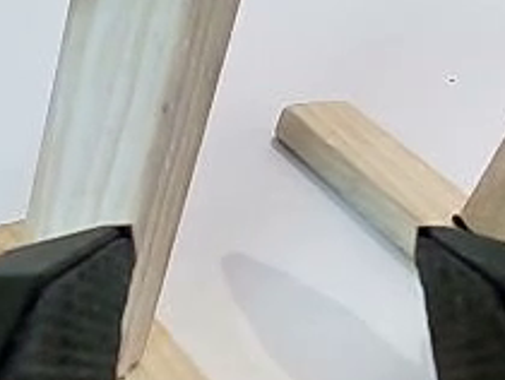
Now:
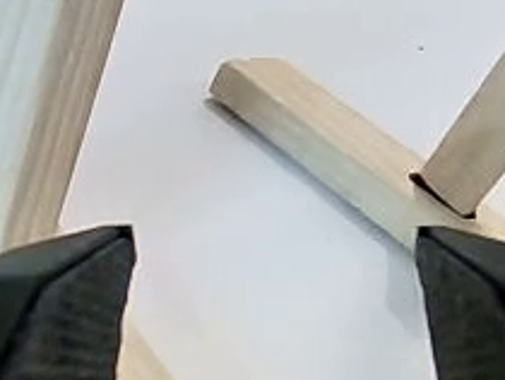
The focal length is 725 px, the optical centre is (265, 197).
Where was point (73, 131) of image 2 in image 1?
[168, 227]
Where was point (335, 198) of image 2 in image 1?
[393, 245]
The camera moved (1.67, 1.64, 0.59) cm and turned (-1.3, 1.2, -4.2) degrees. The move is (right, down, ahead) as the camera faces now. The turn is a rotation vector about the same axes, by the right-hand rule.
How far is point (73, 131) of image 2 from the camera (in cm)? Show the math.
Same point in image 1: (168, 227)
Lens distortion: small
Without the rotation = (168, 227) rotated by (1.3, -1.2, 4.2) degrees = (151, 203)
Disparity in x = 151 - 73 = 78 px
Pixels from centre = 151 - 265 = -114 px
Depth = (focal length · move right - pixels from centre · move ahead) / disparity = (725 · 1.67 - (-114) · 0.59) / 78 = (1210.75 - (-67.26)) / 78 = 1278.01 / 78 = 16.4 cm
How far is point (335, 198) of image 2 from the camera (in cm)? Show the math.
Same point in image 1: (393, 245)
Lens distortion: small
Without the rotation = (393, 245) rotated by (1.3, -1.2, 4.2) degrees = (374, 237)
Disparity in x = 374 - 335 = 39 px
Pixels from centre = 374 - 265 = 109 px
Depth = (focal length · move right - pixels from centre · move ahead) / disparity = (725 · 1.67 - 109 · 0.59) / 39 = (1210.75 - 64.31) / 39 = 1146.44 / 39 = 29.4 cm
